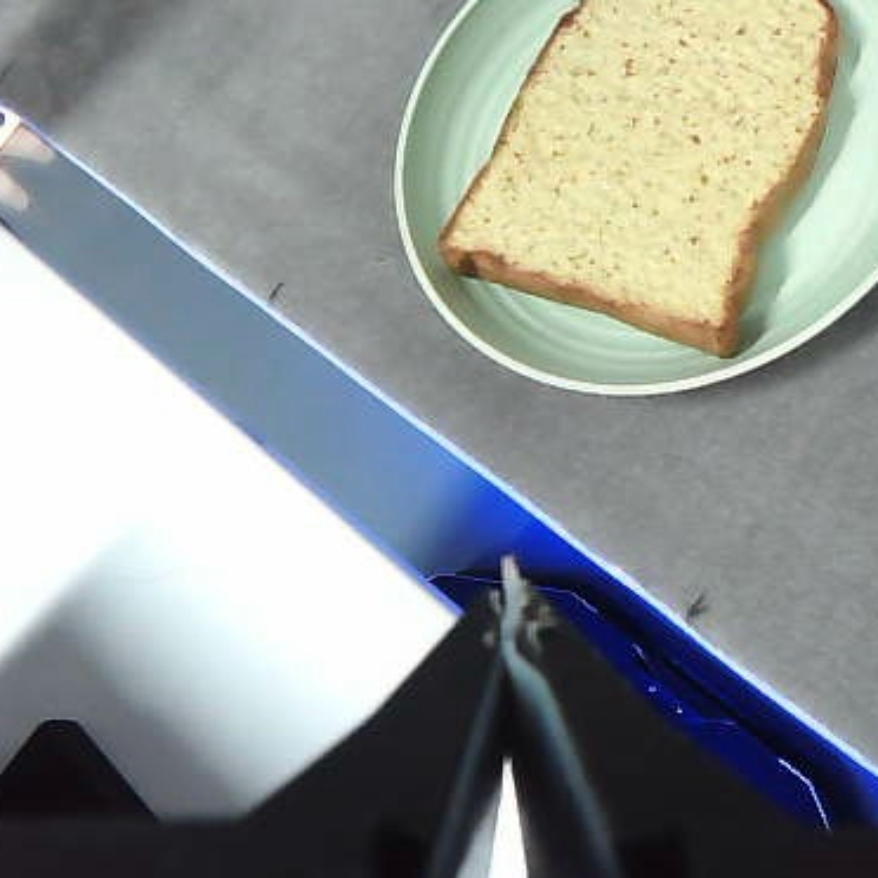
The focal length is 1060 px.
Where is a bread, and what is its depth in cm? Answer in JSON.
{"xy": [664, 126], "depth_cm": 37.5}
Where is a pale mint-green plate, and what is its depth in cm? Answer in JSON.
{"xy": [857, 213], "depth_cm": 36.4}
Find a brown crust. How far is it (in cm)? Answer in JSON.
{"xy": [480, 263], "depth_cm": 38.2}
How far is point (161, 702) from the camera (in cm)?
40.2
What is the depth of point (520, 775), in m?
0.11
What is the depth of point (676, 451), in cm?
36.7
